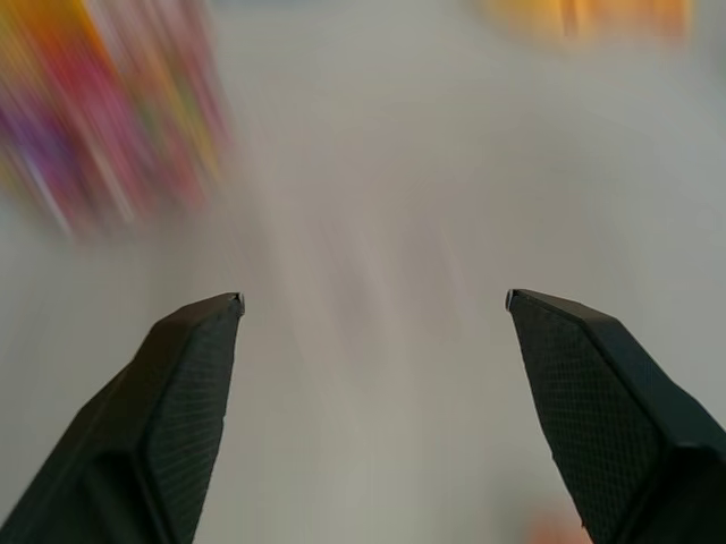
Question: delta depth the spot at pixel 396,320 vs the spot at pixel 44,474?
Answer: around 6.3 in

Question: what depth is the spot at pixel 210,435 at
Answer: around 3.0 in

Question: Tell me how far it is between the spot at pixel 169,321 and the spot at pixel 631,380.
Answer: around 2.9 in

